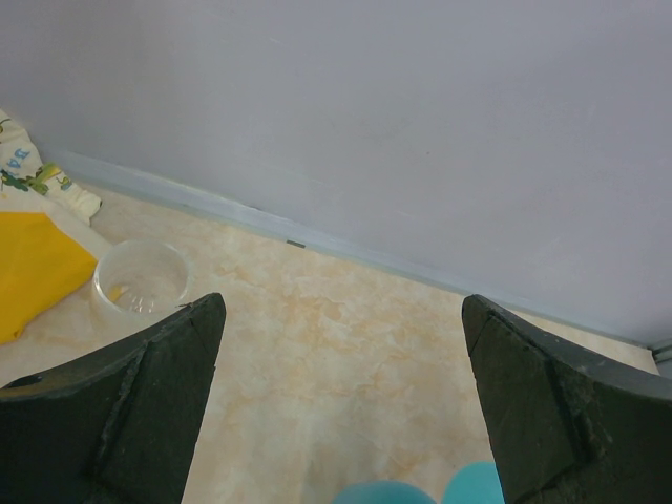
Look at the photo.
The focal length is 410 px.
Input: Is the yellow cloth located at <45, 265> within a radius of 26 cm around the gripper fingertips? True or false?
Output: false
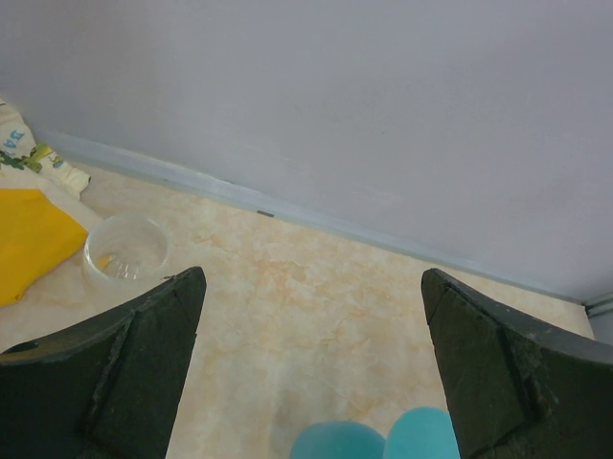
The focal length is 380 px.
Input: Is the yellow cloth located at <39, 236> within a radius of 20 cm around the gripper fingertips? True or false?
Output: false
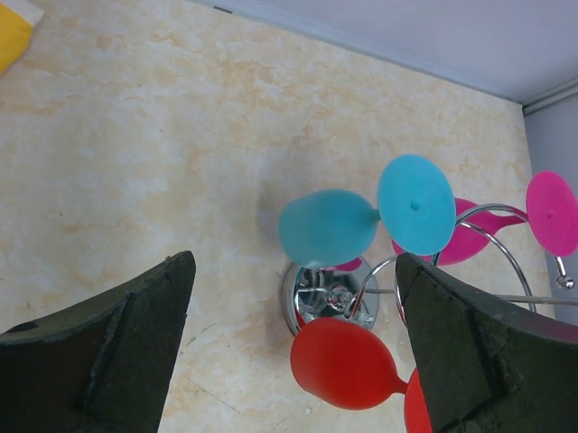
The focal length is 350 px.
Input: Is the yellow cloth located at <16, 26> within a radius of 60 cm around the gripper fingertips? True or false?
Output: true
